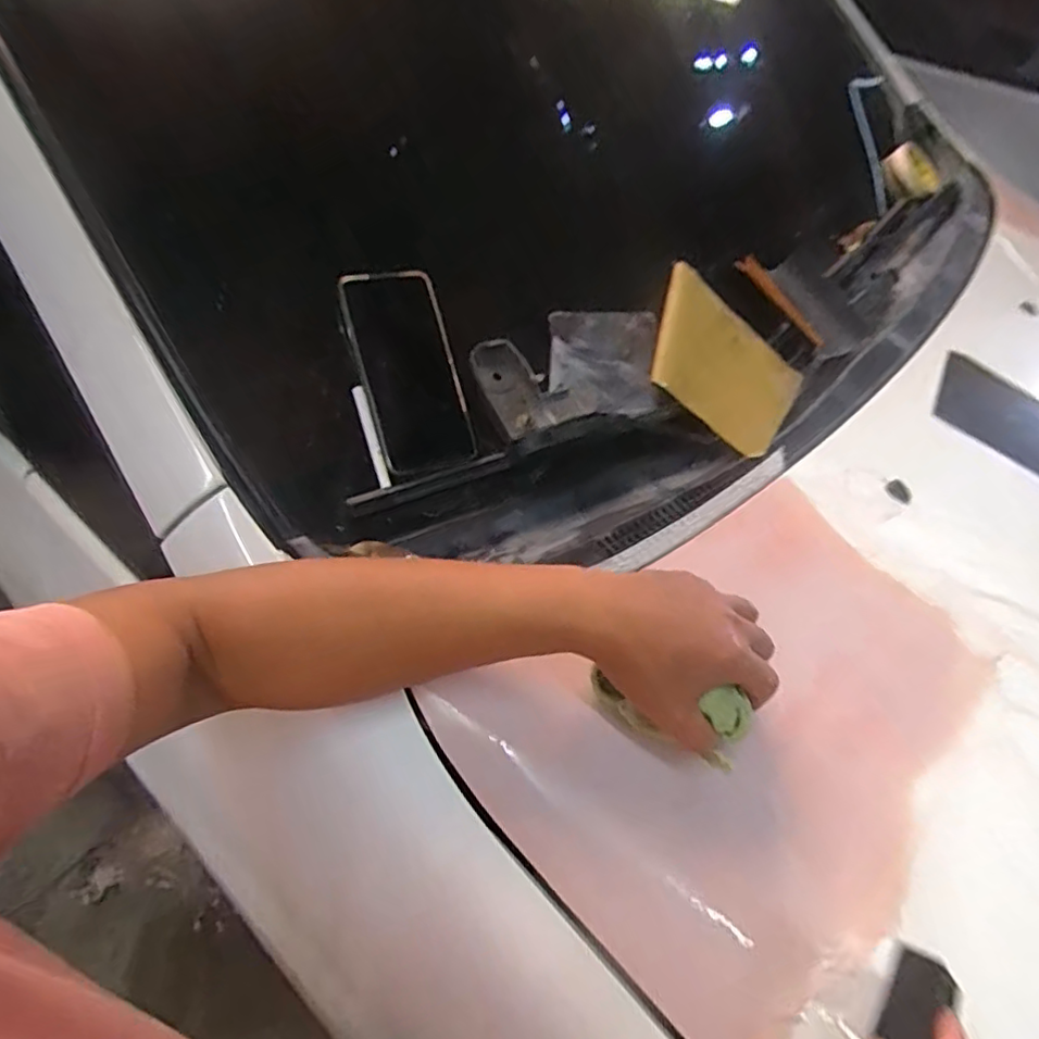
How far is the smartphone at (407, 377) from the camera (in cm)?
54.7
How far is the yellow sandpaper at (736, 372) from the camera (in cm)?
68.6
